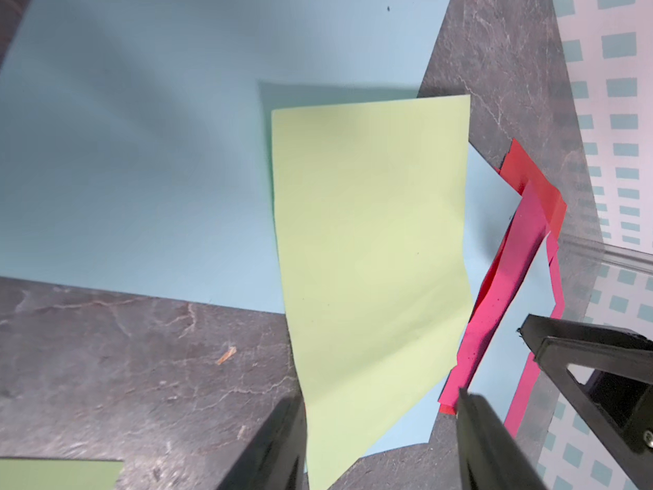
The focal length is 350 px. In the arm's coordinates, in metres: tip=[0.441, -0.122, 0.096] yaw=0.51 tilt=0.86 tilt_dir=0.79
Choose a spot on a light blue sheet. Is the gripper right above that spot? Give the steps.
Light blue sheet: at (189, 24)
Spot straight below the gripper: (238, 318)
Error right in the image ≈ -0.007 m
Error up in the image ≈ 0.102 m
Image right, in the arm's axes = (cos(yaw), sin(yaw)) = (cos(0.51), sin(0.51)) = (0.873, 0.488)
Image up, in the arm's axes = (-sin(yaw), cos(yaw)) = (-0.488, 0.873)
Move = error right × image right + error up × image up = -0.007 × (0.873, 0.488) + 0.102 × (-0.488, 0.873) = (-0.056, 0.086) m
New position = tip + move = (0.441, -0.122) + (-0.056, 0.086) = (0.385, -0.036) m
Distance to move = √((-0.056)² + 0.086²) = 0.103 m
Lined up (within 0.02 m)? 0.103 ≥ 0.02, so no
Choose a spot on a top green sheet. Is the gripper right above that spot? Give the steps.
Top green sheet: at (369, 163)
Spot straight below the gripper: (238, 318)
Error right in the image ≈ 0.074 m
Error up in the image ≈ 0.055 m
Image right, in the arm's axes = (cos(yaw), sin(yaw)) = (cos(0.51), sin(0.51)) = (0.873, 0.488)
Image up, in the arm's axes = (-sin(yaw), cos(yaw)) = (-0.488, 0.873)
Move = error right × image right + error up × image up = 0.074 × (0.873, 0.488) + 0.055 × (-0.488, 0.873) = (0.038, 0.084) m
New position = tip + move = (0.441, -0.122) + (0.038, 0.084) = (0.479, -0.038) m
Distance to move = √(0.038² + 0.084²) = 0.092 m
Lined up (within 0.02 m)? 0.092 ≥ 0.02, so no
